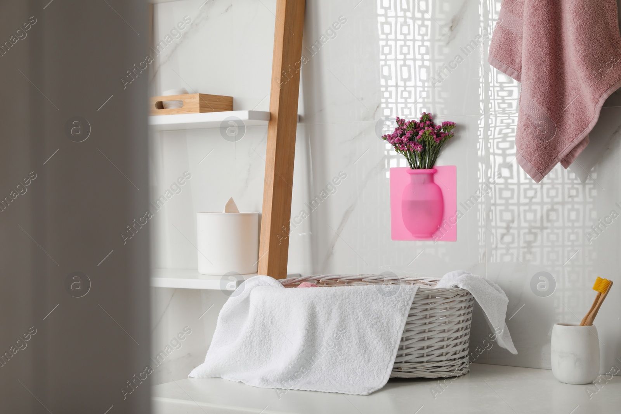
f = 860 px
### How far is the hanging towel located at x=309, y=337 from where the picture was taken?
1.418 metres

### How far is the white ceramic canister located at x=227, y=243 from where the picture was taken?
1.742 metres

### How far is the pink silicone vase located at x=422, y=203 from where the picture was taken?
1.654 metres

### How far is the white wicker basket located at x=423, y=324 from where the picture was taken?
1.430 metres

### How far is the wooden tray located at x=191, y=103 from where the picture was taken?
1.768 metres

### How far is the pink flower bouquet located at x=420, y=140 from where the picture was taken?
1.645 metres

